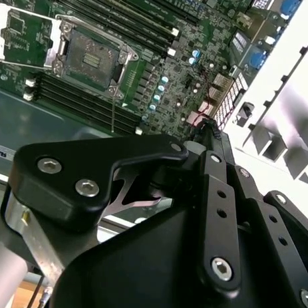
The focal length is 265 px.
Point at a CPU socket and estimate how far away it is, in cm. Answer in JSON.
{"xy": [90, 56], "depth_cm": 32.2}
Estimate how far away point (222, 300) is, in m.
0.06
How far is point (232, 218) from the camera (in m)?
0.09
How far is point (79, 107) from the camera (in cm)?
35.8
